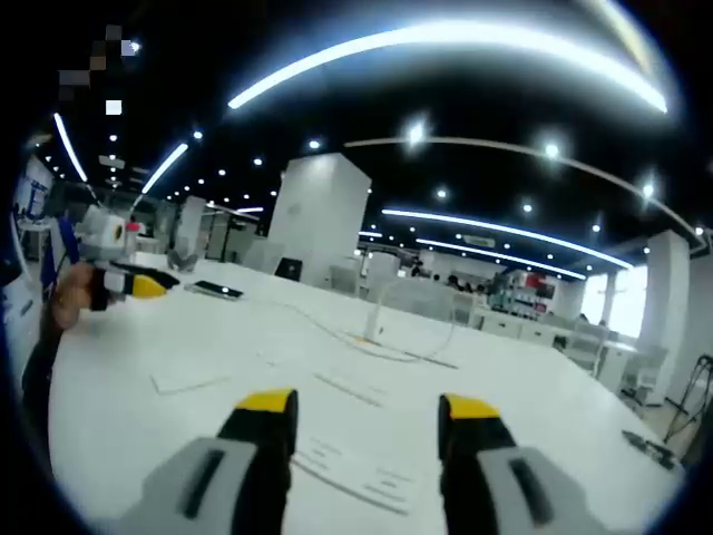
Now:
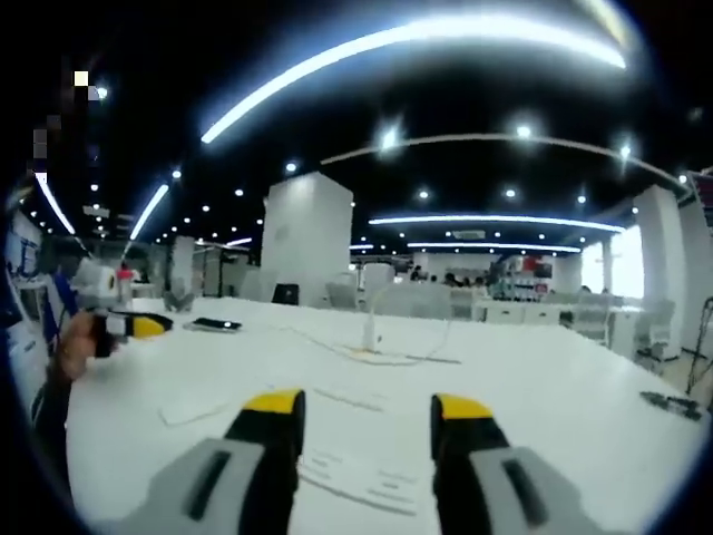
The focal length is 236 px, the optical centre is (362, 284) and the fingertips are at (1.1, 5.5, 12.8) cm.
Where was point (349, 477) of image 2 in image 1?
[348, 471]
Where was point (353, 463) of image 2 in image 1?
[352, 456]
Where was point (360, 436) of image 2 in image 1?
[359, 429]
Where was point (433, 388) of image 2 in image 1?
[435, 389]
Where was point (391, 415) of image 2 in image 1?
[389, 410]
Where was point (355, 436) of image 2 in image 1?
[354, 428]
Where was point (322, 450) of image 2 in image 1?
[320, 440]
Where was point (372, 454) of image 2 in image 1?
[371, 449]
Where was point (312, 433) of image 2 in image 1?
[308, 422]
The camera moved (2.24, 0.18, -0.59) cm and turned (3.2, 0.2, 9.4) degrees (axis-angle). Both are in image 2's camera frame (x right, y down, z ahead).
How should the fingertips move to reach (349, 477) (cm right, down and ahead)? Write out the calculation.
In image 1: (348, 471)
Lens distortion: too large to triangulate
Depth: about 13.7 cm
Right of the camera: about -1.0 cm
Down from the camera: about 15.0 cm
From the fingertips = (right, down, depth) - fingertips = (-1.0, 15.0, 13.7) - (1.1, 5.5, 12.8) = (-2.1, 9.5, 0.9) cm
Would the fingertips close on that exact spot? no
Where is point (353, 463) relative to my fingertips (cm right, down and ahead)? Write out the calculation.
In image 1: (352, 456)
Lens distortion: too large to triangulate
Depth: about 15.6 cm
Right of the camera: about -0.7 cm
Down from the camera: about 15.0 cm
From the fingertips = (right, down, depth) - fingertips = (-0.7, 15.0, 15.6) - (1.1, 5.5, 12.8) = (-1.8, 9.5, 2.8) cm
Would the fingertips close on that exact spot? no
